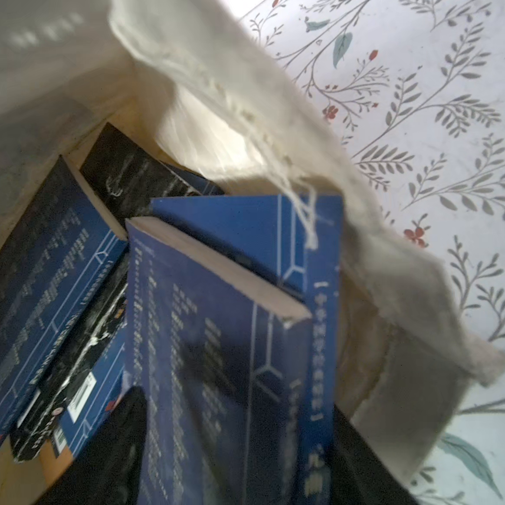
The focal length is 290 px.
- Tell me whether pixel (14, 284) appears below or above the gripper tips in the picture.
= above
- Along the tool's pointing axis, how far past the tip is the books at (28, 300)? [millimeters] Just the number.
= 103
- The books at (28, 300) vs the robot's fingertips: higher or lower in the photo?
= higher
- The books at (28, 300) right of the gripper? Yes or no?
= no
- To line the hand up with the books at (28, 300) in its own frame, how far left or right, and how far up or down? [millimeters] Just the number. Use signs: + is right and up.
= -141, -40
